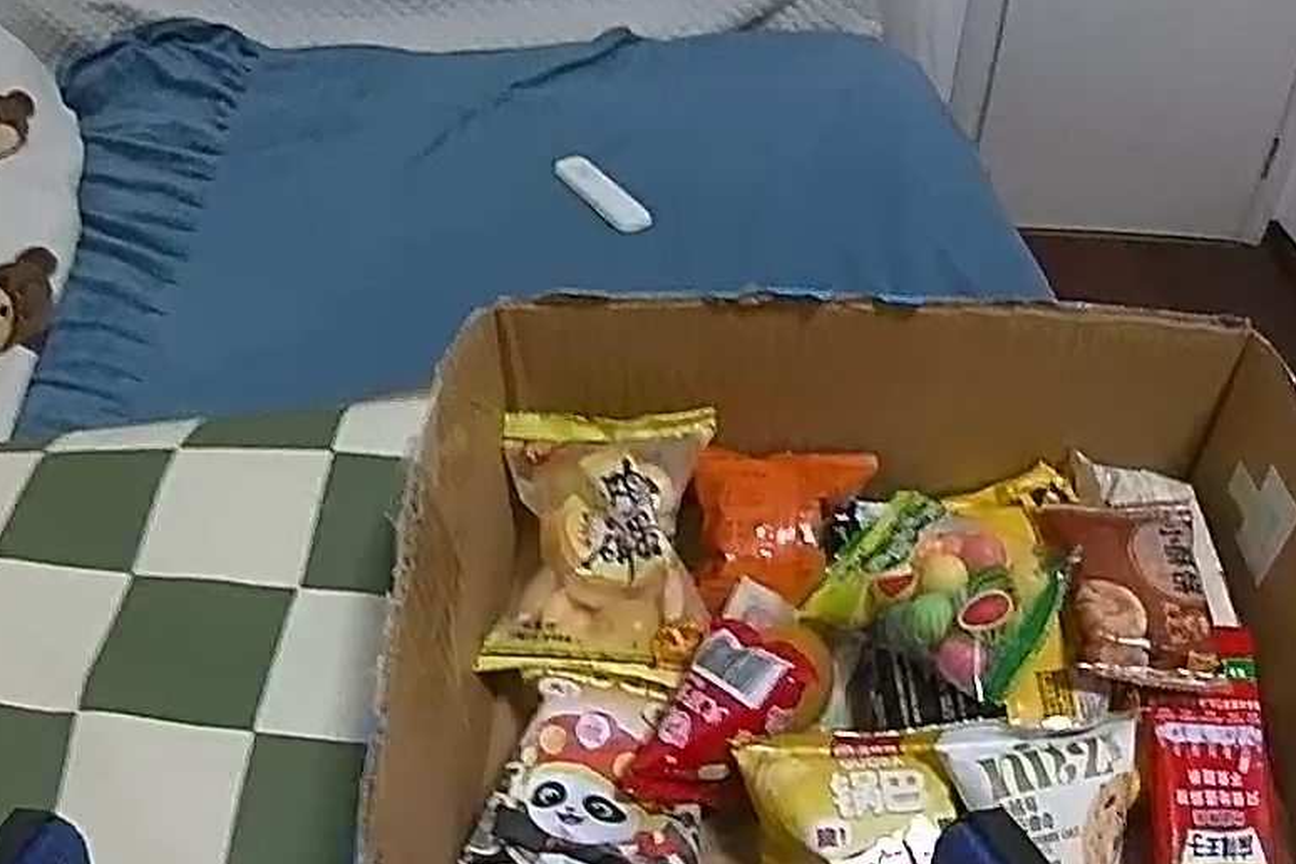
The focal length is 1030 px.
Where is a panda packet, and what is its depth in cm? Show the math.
Position in the image: (558, 826)
Opposite edges: (496, 785), (700, 816)
Span in the image = √((700 − 496)² + (816 − 785)²) = 206 px
True span ≈ 6.8 cm
Distance = focal length × true span ÷ span in the image = 1030 × 6.8 ÷ 206 = 34.0 cm
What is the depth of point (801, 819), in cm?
29.4
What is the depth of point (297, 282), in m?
1.134
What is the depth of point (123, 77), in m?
1.406
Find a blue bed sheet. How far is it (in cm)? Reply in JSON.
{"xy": [288, 221], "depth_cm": 120.4}
